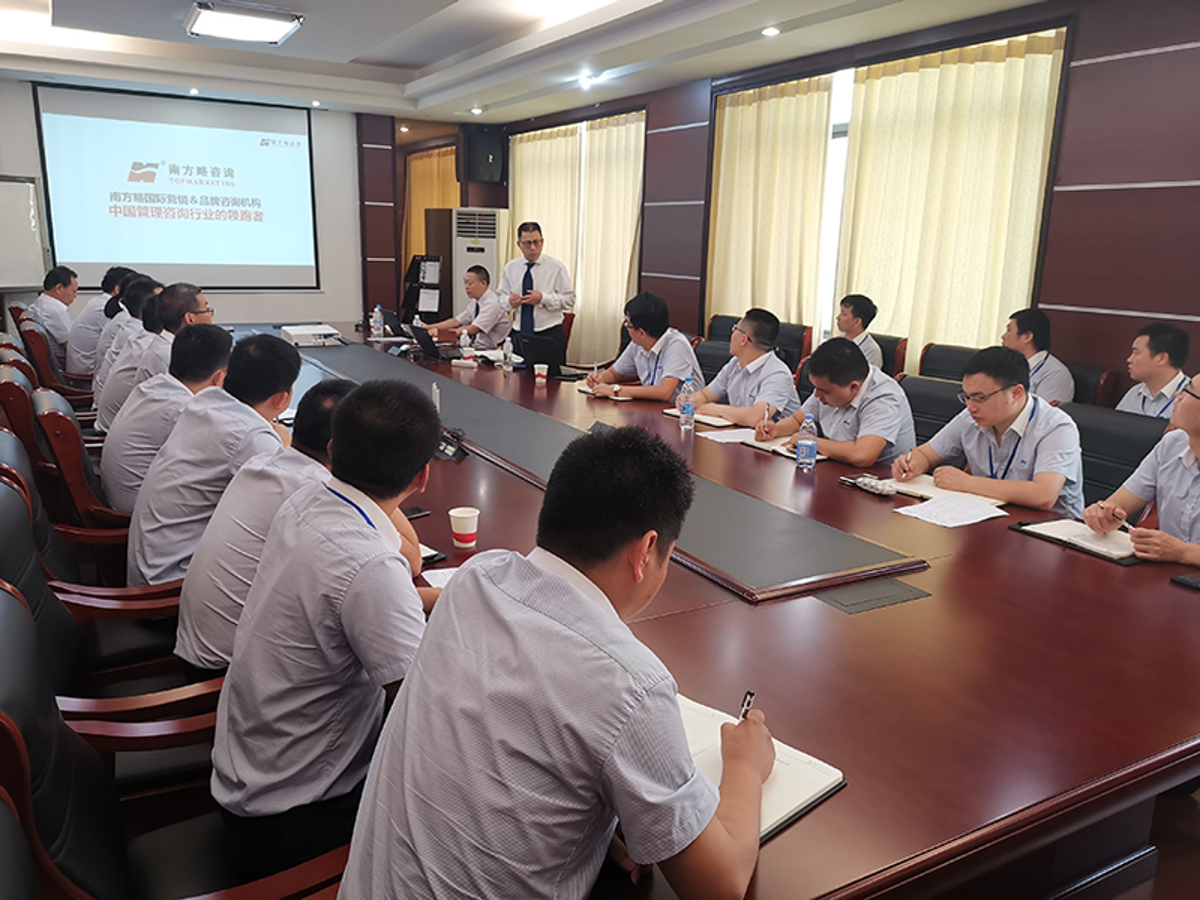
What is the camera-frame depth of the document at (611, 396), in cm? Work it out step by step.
Edge pixels: (576, 389), (633, 399)
Physical span parallel to the image plane ≈ 29.8 cm
Span in pixels = √((633 − 576)² + (399 − 389)²) = 58 px
Focal length ≈ 940 px
Distance from the camera = focal length × physical span ÷ span in pixels = 940 × 29.8 ÷ 58 = 483.0 cm
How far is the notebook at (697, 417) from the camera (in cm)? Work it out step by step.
Edge pixels: (663, 411), (733, 424)
Physical span parallel to the image plane ≈ 32.8 cm
Span in pixels = √((733 − 663)² + (424 − 411)²) = 71 px
Distance from the camera = focal length × physical span ÷ span in pixels = 940 × 32.8 ÷ 71 = 434.3 cm
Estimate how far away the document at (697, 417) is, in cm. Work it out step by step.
Edge pixels: (663, 411), (733, 424)
Physical span parallel to the image plane ≈ 32.8 cm
Span in pixels = √((733 − 663)² + (424 − 411)²) = 71 px
Distance from the camera = focal length × physical span ÷ span in pixels = 940 × 32.8 ÷ 71 = 434.3 cm
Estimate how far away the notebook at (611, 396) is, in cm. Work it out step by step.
Edge pixels: (576, 389), (633, 398)
Physical span parallel to the image plane ≈ 29.6 cm
Span in pixels = √((633 − 576)² + (398 − 389)²) = 58 px
Distance from the camera = focal length × physical span ÷ span in pixels = 940 × 29.6 ÷ 58 = 479.7 cm
